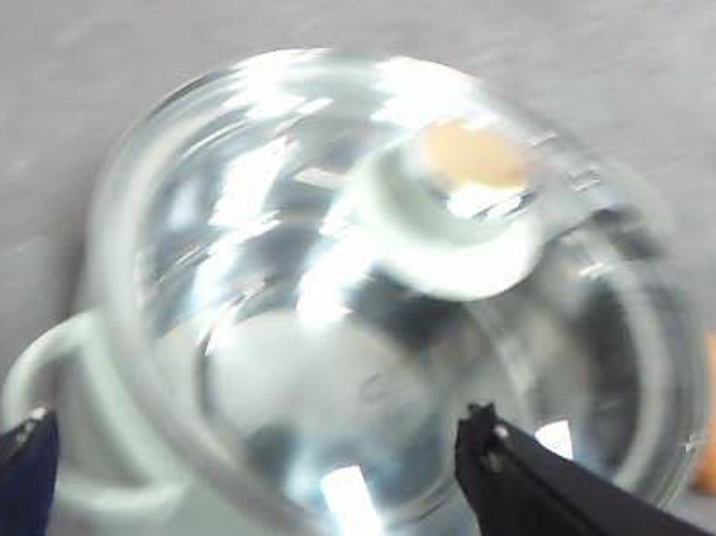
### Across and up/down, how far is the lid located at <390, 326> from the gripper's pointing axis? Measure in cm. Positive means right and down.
[7.2, 11.4]

